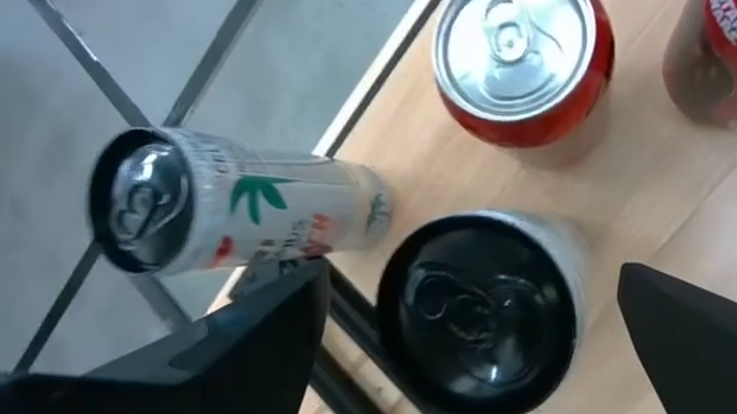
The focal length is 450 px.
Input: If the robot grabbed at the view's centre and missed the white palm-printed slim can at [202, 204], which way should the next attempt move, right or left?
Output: Left.
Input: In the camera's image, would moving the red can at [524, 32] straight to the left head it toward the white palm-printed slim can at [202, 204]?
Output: Yes.
